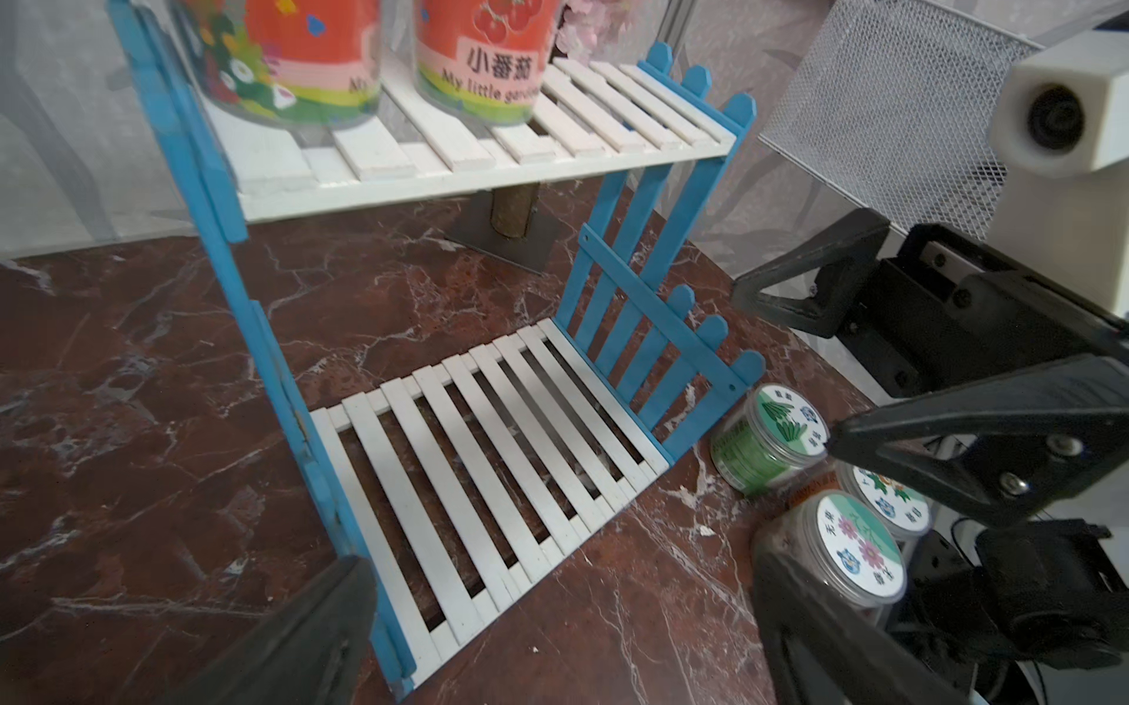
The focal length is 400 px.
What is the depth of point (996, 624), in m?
0.342
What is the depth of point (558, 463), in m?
0.371
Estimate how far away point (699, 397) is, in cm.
49.9
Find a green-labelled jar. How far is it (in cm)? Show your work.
Pixel: (764, 440)
Edge pixels: (720, 474), (812, 406)
Apparent size = √((812 - 720)² + (474 - 406)²) = 114 px
True size ≈ 11.5 cm
Depth = focal length × true size / apparent size = 400 × 11.5 / 114 = 40.4 cm
